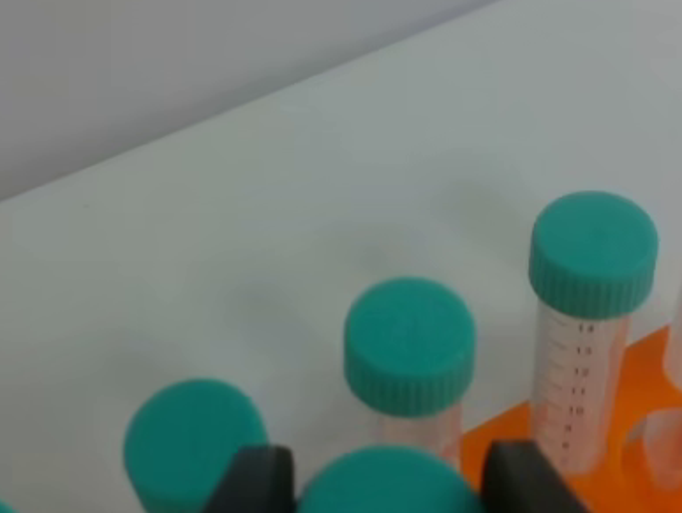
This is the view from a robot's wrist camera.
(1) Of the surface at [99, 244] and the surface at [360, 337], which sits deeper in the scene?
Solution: the surface at [99, 244]
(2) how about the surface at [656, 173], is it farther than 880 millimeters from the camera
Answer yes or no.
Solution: no
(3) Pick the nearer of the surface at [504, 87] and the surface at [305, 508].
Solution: the surface at [305, 508]
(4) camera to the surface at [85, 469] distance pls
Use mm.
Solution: 326 millimeters
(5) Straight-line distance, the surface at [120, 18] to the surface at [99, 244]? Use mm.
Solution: 82 millimeters
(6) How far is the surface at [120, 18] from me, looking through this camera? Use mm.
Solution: 391 millimeters
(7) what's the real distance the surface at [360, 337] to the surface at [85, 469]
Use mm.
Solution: 157 millimeters
